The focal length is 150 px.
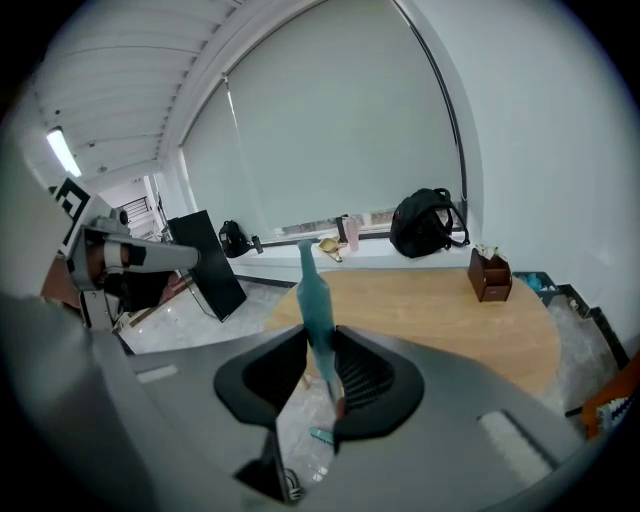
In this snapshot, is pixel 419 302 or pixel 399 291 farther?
pixel 399 291

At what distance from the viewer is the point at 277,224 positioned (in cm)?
149.1

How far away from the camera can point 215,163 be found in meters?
1.502

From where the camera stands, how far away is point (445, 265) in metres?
0.740

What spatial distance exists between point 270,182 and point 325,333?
147.9cm

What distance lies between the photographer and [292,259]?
132.1 cm

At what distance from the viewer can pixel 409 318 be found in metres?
0.390

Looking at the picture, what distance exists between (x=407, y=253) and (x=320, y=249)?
68.4cm

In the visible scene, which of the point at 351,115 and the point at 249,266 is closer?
the point at 351,115

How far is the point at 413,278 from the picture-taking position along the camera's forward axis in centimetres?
54.3

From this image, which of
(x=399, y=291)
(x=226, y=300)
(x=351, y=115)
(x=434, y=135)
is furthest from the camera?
(x=226, y=300)

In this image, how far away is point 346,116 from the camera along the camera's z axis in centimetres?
78.7

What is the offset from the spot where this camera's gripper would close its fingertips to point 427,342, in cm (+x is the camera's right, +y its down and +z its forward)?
(27.0, 17.1, 20.0)

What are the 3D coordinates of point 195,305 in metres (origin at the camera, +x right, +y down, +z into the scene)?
(-1.796, 0.721, 1.685)

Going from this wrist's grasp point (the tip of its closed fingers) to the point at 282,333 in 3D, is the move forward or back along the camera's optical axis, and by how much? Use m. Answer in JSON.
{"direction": "back", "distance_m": 0.020}

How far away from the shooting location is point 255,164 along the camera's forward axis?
1.268 meters

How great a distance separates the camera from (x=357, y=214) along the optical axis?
1.099 m

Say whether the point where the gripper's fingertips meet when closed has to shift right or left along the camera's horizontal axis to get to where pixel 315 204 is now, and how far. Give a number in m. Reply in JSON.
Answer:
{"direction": "left", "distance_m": 0.060}

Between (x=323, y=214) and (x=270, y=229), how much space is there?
0.677 metres

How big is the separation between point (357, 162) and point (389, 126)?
310 mm

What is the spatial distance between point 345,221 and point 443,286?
694mm

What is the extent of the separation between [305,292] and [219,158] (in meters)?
2.184

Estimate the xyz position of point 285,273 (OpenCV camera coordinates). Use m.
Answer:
(-0.378, 0.193, 1.463)

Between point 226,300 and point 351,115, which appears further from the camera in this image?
point 226,300

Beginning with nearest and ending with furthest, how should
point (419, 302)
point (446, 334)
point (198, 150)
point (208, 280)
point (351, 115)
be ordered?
point (446, 334) < point (419, 302) < point (351, 115) < point (208, 280) < point (198, 150)

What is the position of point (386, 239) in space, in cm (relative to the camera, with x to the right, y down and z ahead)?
(47.4, -11.0, 109.2)

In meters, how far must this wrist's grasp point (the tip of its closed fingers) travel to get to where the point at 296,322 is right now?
0.443
